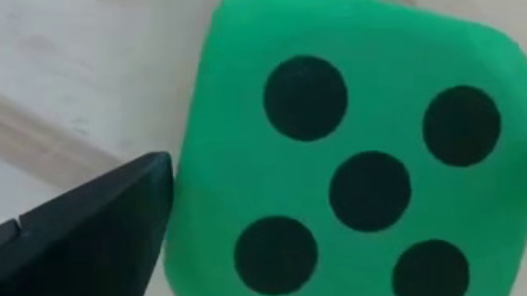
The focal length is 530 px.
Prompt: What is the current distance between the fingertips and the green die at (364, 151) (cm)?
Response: 0.7

